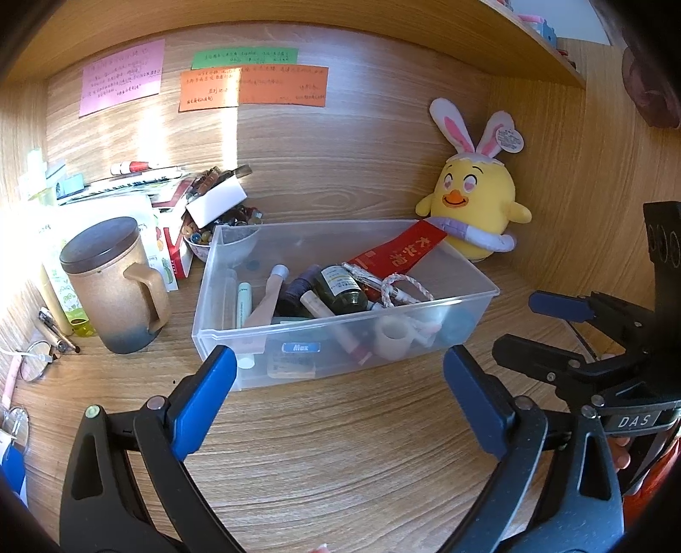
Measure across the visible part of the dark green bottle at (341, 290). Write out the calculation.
Physical size ≈ 3.7 cm
Opposite edges: (325, 303), (355, 281)
Apparent size = √((355 - 325)² + (303 - 281)²) = 37 px
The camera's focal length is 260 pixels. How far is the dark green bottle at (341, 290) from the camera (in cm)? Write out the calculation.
Depth = focal length × physical size / apparent size = 260 × 3.7 / 37 = 26.0 cm
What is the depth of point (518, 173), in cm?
35.1
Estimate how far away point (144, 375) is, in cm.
17.9
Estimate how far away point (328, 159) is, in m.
0.371
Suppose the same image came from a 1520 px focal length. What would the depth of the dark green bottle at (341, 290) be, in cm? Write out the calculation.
Depth = focal length × physical size / apparent size = 1520 × 3.7 / 37 = 152.0 cm
